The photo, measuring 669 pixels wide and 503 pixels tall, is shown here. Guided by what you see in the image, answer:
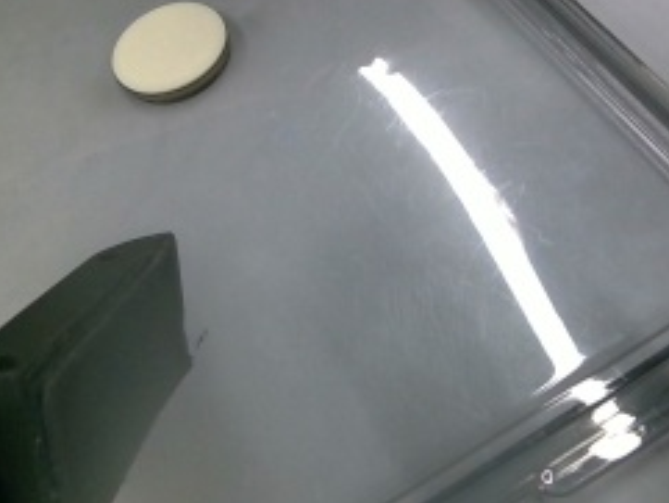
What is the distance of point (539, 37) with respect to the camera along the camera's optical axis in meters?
0.155

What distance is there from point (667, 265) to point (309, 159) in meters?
0.088

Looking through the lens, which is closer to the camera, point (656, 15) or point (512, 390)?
point (512, 390)

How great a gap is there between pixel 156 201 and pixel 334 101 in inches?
2.11

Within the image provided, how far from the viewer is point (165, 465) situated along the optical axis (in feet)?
0.430

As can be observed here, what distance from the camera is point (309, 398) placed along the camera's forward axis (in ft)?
0.425

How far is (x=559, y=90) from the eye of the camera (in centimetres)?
14.7

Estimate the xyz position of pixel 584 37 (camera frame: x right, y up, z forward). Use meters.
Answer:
(0.067, 0.057, 0.152)

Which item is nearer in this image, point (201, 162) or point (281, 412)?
point (281, 412)

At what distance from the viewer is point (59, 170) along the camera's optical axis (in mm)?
174

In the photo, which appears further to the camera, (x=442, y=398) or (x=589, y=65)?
(x=589, y=65)

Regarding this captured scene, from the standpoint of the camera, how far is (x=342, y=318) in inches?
5.33

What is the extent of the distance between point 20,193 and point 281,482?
10.9 cm

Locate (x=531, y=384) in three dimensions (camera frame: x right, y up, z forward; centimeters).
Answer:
(4.0, -2.7, 11.9)

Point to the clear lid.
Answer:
(667,143)

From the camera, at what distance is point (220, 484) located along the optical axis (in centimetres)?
12.7

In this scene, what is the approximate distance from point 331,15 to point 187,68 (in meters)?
0.045

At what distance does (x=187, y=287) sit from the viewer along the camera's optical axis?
0.487ft
